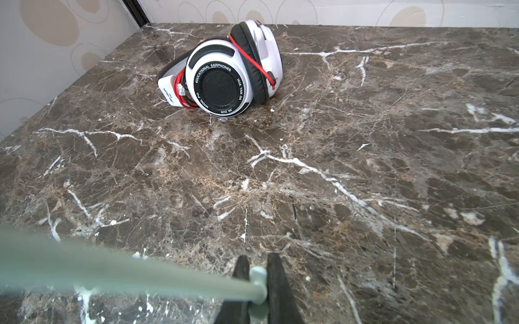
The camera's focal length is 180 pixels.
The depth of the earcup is 23 cm.
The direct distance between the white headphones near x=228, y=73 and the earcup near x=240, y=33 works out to 5 cm.
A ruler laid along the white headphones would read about 19 cm.
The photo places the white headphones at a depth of 23 cm.
